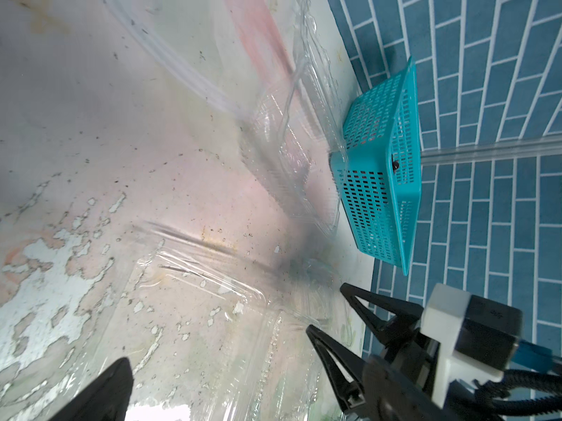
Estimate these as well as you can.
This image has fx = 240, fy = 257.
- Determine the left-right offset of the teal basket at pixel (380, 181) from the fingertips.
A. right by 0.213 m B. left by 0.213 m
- A
